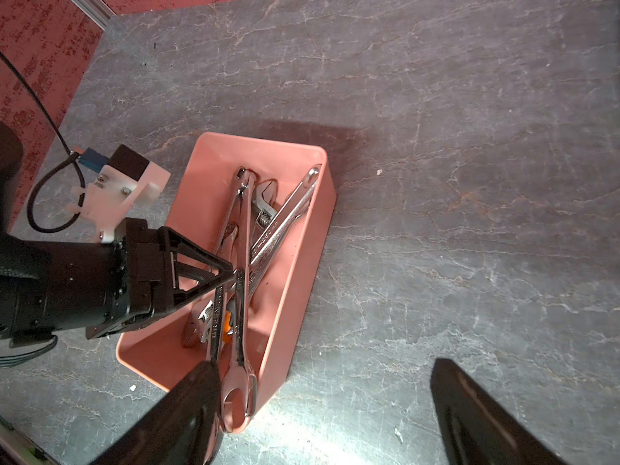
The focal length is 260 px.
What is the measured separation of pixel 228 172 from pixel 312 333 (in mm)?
215

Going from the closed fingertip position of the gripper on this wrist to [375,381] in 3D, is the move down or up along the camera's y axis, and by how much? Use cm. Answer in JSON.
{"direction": "down", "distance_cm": 8.8}

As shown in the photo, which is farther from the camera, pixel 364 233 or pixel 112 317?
pixel 364 233

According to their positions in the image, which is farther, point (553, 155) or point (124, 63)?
point (124, 63)

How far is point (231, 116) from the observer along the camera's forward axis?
1.348 ft

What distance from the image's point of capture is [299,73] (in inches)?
15.22

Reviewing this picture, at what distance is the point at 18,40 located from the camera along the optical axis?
52.8 centimetres

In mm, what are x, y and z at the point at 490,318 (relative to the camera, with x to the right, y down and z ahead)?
(170, 75, 238)

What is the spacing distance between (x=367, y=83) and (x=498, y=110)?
0.159 m

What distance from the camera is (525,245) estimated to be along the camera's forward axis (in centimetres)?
24.2

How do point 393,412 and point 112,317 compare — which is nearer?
point 112,317

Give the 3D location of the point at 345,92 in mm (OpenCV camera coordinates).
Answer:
(49, -179, 352)

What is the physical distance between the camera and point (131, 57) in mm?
543

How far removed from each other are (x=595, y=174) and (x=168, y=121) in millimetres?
574

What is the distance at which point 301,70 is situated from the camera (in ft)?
1.268

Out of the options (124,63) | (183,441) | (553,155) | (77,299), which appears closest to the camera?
(183,441)

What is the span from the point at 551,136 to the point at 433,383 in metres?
0.294

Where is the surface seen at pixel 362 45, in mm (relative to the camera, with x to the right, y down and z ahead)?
(75, -246, 361)

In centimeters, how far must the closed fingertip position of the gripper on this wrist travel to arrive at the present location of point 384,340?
19.0

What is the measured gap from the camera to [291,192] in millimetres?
331

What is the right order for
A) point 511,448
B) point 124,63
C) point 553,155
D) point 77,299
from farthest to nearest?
point 124,63, point 553,155, point 77,299, point 511,448

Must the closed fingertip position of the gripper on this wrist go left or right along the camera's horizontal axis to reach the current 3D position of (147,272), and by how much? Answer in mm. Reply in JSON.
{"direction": "left", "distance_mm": 125}

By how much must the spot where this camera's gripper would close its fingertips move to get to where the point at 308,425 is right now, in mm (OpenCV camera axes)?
(-6, 135, 174)

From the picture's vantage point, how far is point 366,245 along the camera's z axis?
29.3 centimetres

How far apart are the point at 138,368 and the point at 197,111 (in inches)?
14.15

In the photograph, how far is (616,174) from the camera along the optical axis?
0.230m

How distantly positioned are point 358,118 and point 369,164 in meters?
0.065
